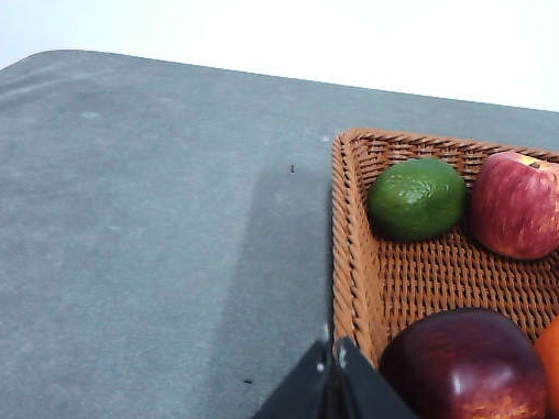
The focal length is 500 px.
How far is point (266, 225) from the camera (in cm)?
38.4
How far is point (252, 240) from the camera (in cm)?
36.6
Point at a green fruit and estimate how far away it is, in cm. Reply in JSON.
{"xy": [417, 196], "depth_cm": 33.6}
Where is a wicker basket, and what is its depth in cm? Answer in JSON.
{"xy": [387, 283], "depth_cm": 32.5}
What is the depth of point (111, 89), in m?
0.58
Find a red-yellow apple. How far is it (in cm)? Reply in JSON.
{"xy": [525, 198], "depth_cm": 32.8}
